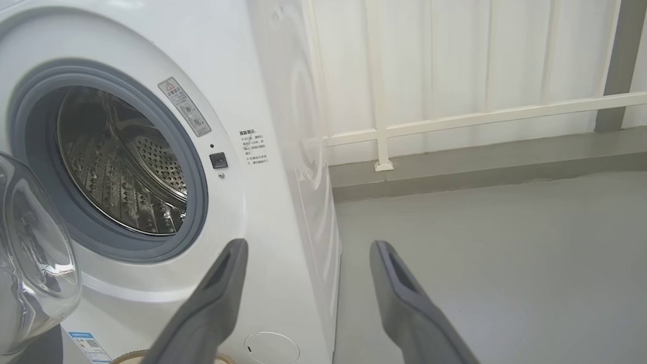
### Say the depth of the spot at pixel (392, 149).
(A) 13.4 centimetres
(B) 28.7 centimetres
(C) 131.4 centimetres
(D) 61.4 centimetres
(C) 131.4 centimetres

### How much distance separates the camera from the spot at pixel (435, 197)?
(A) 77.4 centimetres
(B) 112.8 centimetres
(B) 112.8 centimetres

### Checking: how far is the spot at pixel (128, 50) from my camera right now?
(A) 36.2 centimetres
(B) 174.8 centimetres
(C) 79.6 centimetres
(A) 36.2 centimetres

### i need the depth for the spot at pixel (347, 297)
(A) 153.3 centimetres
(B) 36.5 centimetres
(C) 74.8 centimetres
(C) 74.8 centimetres

